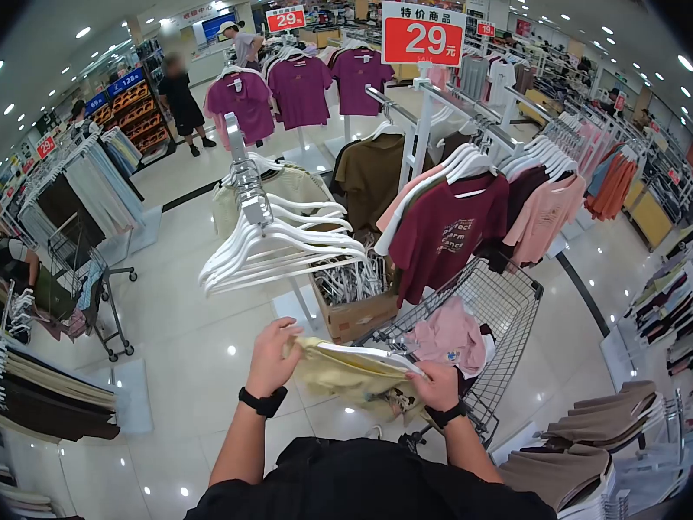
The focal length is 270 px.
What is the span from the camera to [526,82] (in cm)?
227.4

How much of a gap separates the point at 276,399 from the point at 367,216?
1097 millimetres

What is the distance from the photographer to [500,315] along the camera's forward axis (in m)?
1.243

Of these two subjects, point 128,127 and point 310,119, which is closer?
point 310,119

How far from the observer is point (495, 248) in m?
1.083

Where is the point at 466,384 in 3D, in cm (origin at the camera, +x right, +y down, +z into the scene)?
(58.2, 58.9, 108.6)

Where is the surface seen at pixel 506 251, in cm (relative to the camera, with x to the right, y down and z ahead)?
(72.9, -4.5, 106.0)

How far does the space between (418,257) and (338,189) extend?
54.5 cm

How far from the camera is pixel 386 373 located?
502 mm

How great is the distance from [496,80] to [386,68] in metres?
1.507

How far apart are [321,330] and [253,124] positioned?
1545 millimetres

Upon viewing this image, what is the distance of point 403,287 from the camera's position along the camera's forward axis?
985 millimetres

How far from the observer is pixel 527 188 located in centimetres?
72.6

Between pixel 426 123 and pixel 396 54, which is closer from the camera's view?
pixel 396 54

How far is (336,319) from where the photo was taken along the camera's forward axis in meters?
1.252

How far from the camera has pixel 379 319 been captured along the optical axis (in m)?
1.488

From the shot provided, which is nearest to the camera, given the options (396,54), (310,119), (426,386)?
(426,386)

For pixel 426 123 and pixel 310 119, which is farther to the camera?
pixel 310 119

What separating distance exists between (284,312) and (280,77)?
1.718 m

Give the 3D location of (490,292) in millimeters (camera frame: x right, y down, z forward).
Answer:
(781, 170, 1292)

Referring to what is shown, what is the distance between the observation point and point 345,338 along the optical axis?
154.8 centimetres

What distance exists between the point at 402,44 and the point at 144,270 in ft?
8.916

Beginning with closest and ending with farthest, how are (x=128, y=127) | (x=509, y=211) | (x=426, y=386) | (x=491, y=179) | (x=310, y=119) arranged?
(x=426, y=386), (x=491, y=179), (x=509, y=211), (x=310, y=119), (x=128, y=127)
